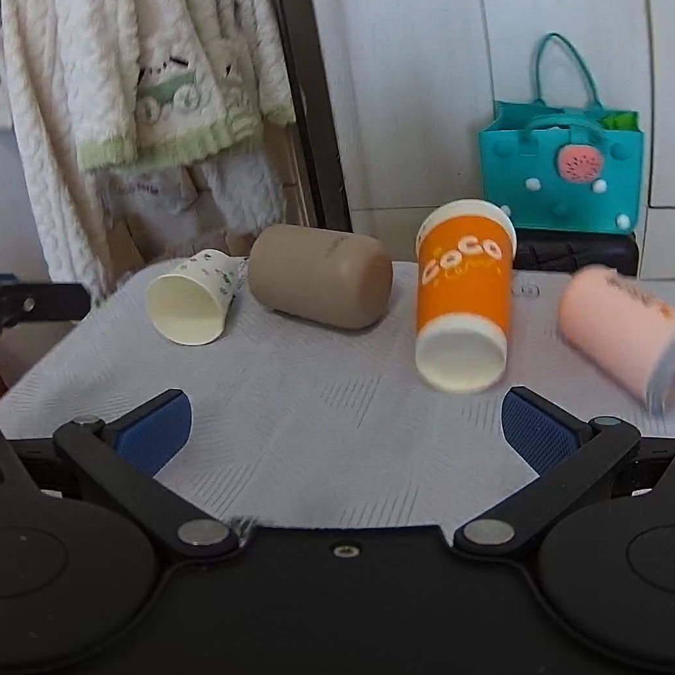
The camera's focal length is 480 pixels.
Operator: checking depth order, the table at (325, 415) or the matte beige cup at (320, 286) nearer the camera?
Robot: table
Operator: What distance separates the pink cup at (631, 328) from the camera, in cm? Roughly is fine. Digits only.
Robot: 26
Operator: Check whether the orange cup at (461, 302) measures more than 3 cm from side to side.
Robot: Yes
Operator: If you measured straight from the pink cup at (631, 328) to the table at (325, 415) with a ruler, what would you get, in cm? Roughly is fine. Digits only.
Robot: 20
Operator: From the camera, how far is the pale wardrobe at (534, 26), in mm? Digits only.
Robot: 793
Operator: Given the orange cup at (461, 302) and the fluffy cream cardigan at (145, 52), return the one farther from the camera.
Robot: fluffy cream cardigan
